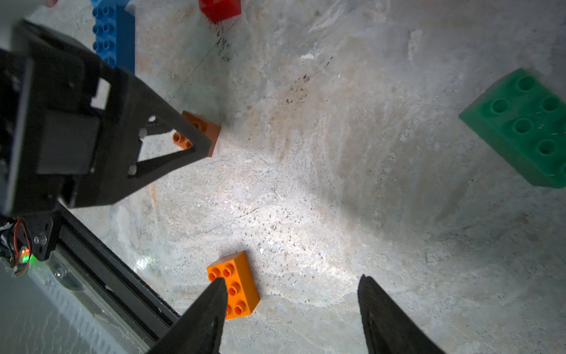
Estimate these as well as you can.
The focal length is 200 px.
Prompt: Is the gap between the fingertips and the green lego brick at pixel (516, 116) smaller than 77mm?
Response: No

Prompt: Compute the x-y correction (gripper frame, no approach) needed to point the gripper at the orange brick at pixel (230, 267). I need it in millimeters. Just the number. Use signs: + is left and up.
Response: [51, -61]

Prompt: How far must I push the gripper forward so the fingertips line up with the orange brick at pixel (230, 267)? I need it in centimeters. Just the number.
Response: 6.3

